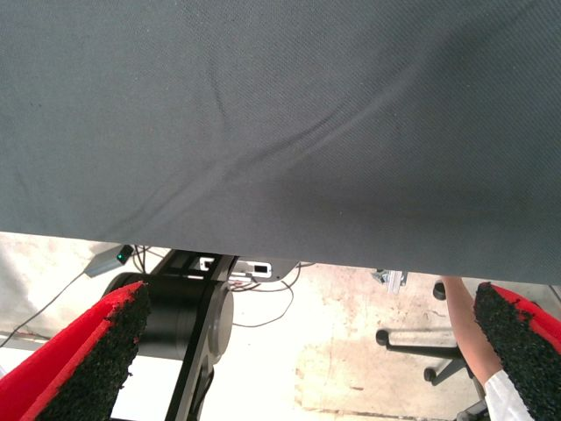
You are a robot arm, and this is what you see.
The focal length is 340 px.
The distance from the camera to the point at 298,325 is 158.5 centimeters.
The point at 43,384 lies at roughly 6.1 centimeters from the camera.
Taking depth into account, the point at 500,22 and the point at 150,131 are 14.9 centimeters apart.
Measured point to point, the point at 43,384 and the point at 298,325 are 160.3 centimeters apart.
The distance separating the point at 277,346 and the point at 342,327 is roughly 36.0 centimeters.
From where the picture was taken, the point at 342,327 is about 156.2 centimeters away.
